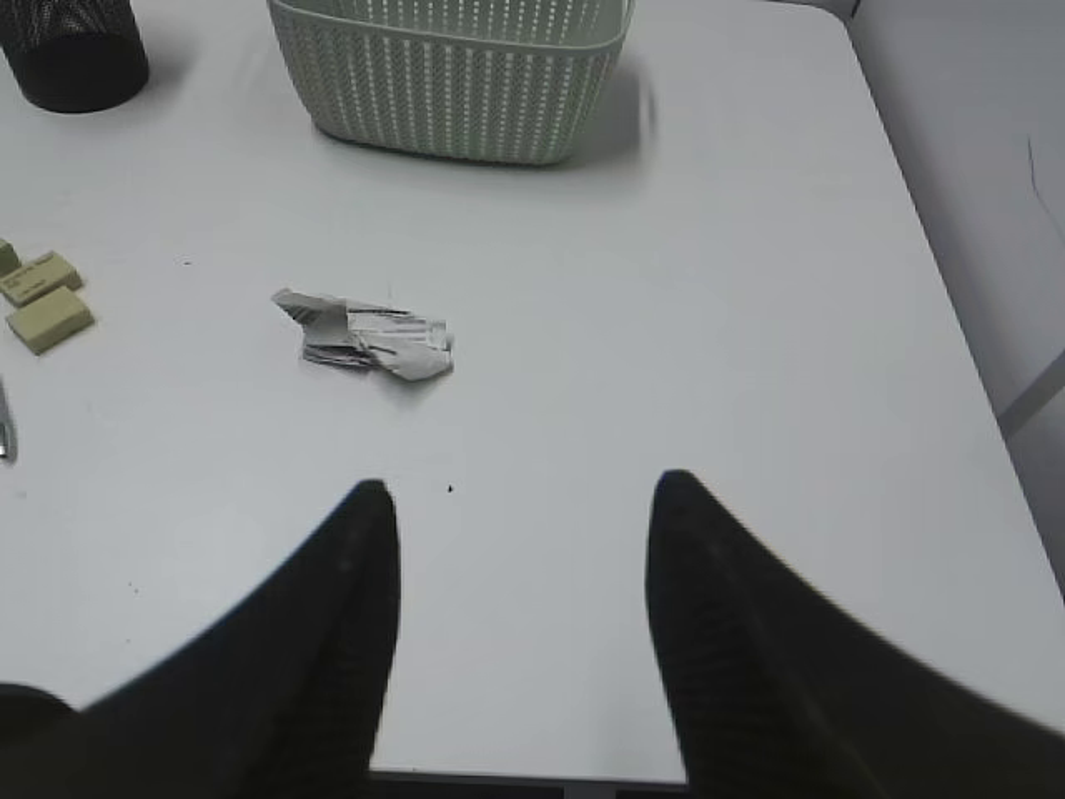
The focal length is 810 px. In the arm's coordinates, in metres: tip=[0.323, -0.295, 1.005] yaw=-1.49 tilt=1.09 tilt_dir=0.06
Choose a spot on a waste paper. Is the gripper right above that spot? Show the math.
Waste paper: pixel (366, 337)
Spot straight below the gripper: below the image
Gap right in the image ≈ -0.064 m
Gap up in the image ≈ 0.209 m
Image right, in the arm's axes = (cos(yaw), sin(yaw)) = (cos(-1.49), sin(-1.49)) = (0.081, -0.997)
Image up, in the arm's axes = (-sin(yaw), cos(yaw)) = (0.997, 0.081)
Move = gap right * image right + gap up * image up = -0.064 * (0.081, -0.997) + 0.209 * (0.997, 0.081) = (0.203, 0.081) m
Goal = tip + move = (0.323, -0.295) + (0.203, 0.081) = (0.526, -0.214) m
Distance to move = sqrt(0.203^2 + 0.081^2) = 0.219 m
Lined up (within 0.02 m)? 0.219 >= 0.02, so no
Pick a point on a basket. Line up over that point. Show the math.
Basket: pixel (448, 77)
Spot straight below the gripper: below the image
Gap right in the image ≈ -0.028 m
Gap up in the image ≈ 0.345 m
Image right, in the arm's axes = (cos(yaw), sin(yaw)) = (cos(-1.49), sin(-1.49)) = (0.081, -0.997)
Image up, in the arm's axes = (-sin(yaw), cos(yaw)) = (0.997, 0.081)
Move = gap right * image right + gap up * image up = -0.028 * (0.081, -0.997) + 0.345 * (0.997, 0.081) = (0.342, 0.056) m
Goal = tip + move = (0.323, -0.295) + (0.342, 0.056) = (0.665, -0.239) m
Distance to move = sqrt(0.342^2 + 0.056^2) = 0.347 m
Already lined up (within 0.02 m)? 0.347 >= 0.02, so no
